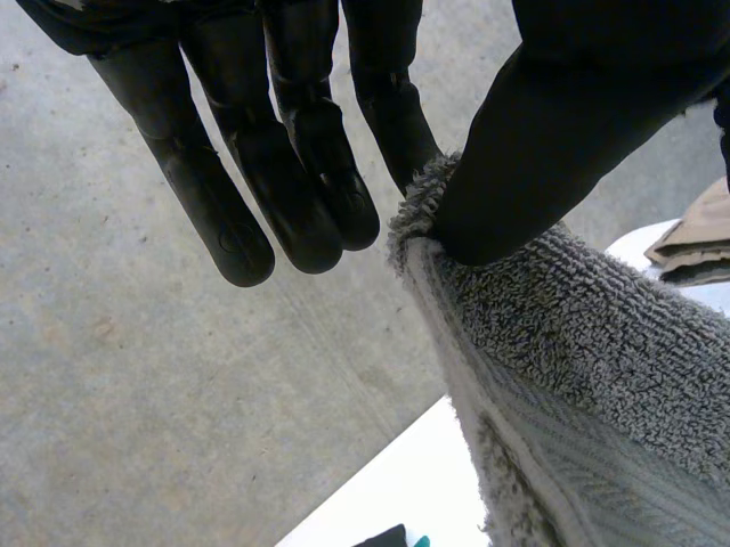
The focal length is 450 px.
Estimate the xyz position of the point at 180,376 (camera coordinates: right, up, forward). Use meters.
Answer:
(-0.274, -0.147, 0.661)

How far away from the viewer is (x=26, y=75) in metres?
0.646

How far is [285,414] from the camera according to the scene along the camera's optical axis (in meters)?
0.699

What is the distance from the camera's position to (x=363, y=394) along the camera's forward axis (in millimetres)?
739

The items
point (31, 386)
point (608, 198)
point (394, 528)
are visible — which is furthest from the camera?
point (608, 198)

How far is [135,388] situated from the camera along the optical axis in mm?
641

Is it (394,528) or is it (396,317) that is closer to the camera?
(394,528)

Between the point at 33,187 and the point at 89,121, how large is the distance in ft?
0.411

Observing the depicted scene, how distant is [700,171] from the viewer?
1034mm

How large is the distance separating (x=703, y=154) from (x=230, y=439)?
3.900ft

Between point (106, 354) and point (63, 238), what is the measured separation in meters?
0.178

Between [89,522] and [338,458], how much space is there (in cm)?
35.4

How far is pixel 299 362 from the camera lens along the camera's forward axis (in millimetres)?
715

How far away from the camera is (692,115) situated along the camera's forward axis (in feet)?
3.432

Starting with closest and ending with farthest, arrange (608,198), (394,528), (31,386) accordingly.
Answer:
(394,528) < (31,386) < (608,198)

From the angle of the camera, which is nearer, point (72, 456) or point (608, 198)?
point (72, 456)

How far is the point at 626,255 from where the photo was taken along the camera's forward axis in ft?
2.694

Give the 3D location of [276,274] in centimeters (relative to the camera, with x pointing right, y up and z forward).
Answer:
(-14.4, 0.5, 72.0)

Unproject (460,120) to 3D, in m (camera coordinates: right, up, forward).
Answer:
(0.180, 0.301, 0.855)

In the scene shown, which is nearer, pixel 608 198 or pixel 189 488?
pixel 189 488

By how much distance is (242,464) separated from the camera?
67.2 cm

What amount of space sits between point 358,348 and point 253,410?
0.630ft

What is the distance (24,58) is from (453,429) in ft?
2.702
